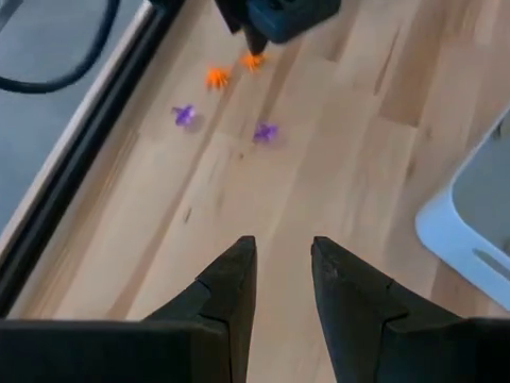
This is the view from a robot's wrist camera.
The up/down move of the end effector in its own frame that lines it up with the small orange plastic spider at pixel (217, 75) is 5 cm up.
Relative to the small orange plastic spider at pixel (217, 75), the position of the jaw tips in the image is lower.
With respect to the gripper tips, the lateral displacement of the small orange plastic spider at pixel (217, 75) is 5 cm to the left.
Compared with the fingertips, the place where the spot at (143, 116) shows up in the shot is higher.
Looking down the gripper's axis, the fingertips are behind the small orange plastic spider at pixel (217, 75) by 27 cm.
